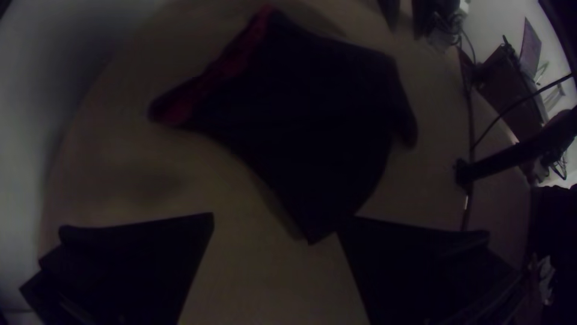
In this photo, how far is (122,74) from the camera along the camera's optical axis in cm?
30.5

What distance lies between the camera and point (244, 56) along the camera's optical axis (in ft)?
0.889

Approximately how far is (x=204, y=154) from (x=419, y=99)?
346 mm

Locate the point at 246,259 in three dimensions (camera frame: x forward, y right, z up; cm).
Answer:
(22.2, -3.2, -10.8)

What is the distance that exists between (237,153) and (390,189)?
20.2 cm

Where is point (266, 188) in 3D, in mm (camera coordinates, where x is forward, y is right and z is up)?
(243, -9, -26)

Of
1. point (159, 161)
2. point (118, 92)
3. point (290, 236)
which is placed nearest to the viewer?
point (290, 236)

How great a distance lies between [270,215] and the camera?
234 millimetres

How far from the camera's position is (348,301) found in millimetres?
203

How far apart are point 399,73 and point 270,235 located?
13.12 inches

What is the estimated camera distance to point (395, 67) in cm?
28.6

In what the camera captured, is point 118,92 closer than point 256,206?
No

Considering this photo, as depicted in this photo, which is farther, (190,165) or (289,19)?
(289,19)

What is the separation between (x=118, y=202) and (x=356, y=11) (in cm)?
57.8

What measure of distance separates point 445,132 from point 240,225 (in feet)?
1.152

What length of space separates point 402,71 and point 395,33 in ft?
0.403

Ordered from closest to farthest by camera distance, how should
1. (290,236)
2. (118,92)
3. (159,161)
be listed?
(290,236)
(159,161)
(118,92)

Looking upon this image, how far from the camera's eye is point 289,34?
0.957 ft

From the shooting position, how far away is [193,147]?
0.849ft

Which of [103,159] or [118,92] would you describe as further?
[118,92]

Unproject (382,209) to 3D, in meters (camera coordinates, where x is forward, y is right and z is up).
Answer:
(0.231, 0.136, -0.054)

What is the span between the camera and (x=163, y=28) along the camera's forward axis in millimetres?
335

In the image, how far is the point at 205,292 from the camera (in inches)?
8.28
